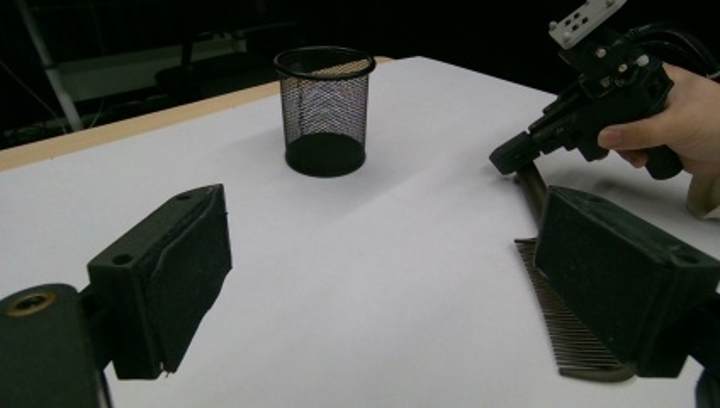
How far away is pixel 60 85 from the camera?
4.322 feet

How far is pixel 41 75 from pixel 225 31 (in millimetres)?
1025

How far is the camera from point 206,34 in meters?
0.966

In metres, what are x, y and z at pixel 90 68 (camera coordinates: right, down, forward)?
(-1.028, -0.516, 1.396)

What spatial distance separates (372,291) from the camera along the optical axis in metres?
0.250

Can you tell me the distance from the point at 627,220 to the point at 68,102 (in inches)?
69.08

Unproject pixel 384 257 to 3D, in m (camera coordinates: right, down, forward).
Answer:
(0.018, 0.040, 0.275)

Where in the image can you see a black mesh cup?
(325,107)

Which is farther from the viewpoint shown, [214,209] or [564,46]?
[564,46]

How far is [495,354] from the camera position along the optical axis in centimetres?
21.7

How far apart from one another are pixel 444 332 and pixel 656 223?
0.784ft

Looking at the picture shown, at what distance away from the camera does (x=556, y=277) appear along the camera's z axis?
0.095m

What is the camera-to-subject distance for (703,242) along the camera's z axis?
12.07 inches

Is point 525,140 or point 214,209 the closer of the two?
point 214,209

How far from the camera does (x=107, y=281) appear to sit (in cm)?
6.2

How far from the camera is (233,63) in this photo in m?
1.305

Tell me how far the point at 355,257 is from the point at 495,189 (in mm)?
164

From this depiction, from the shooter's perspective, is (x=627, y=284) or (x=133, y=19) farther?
(x=133, y=19)
